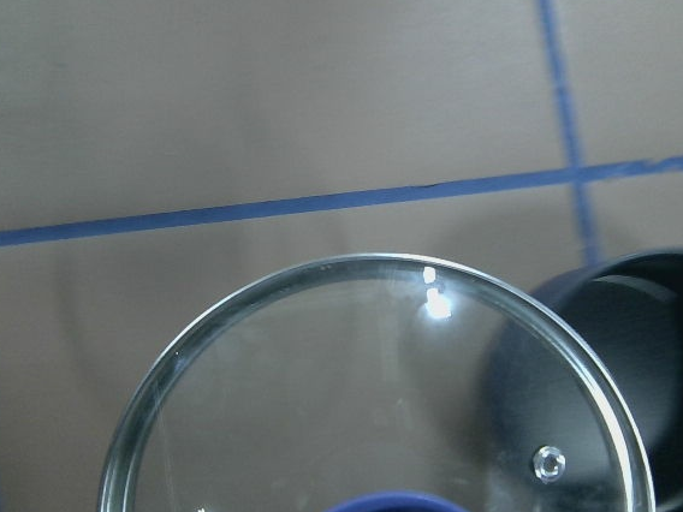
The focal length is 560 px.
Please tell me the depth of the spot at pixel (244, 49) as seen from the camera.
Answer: 37.1cm
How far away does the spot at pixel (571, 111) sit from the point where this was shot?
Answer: 36.6cm
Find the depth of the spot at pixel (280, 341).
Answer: 23.3cm
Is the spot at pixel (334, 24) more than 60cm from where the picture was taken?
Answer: no
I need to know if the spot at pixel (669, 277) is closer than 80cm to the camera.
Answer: yes
